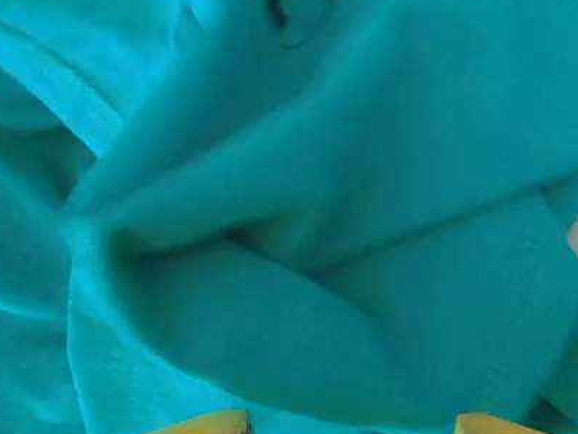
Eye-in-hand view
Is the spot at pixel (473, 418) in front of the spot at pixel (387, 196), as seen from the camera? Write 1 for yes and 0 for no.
1
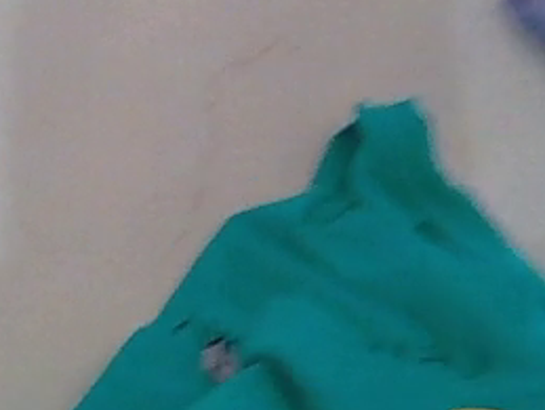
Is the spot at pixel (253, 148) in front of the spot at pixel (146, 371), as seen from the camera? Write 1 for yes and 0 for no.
0
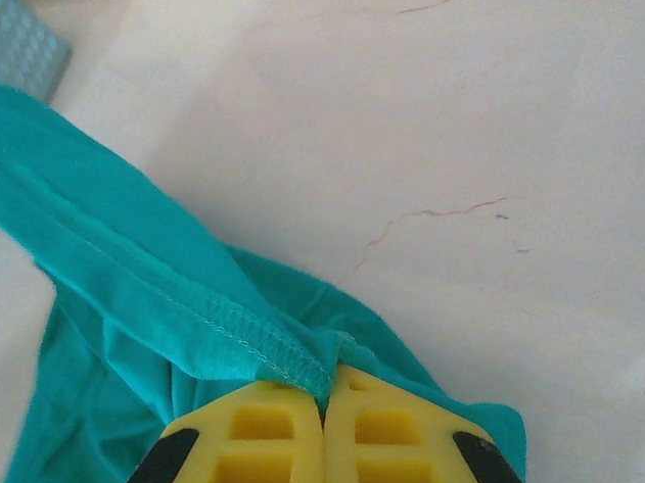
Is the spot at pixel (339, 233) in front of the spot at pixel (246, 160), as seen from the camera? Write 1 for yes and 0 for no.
1
